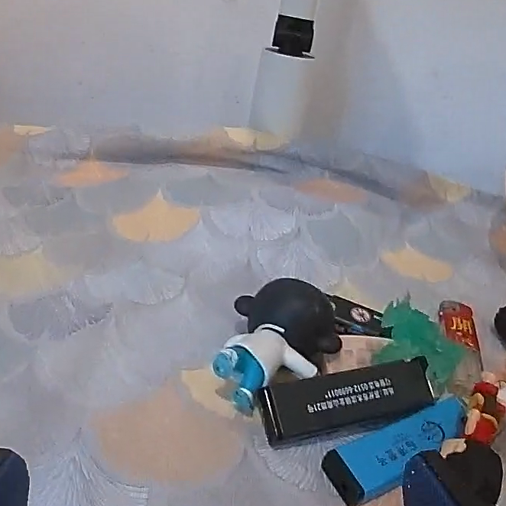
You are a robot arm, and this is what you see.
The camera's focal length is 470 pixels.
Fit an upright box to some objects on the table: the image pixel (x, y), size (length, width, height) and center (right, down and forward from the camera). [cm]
- black box: [291, 412], [7.9, 2.2, 1.9], [4.2, 6.4, 18.7] cm

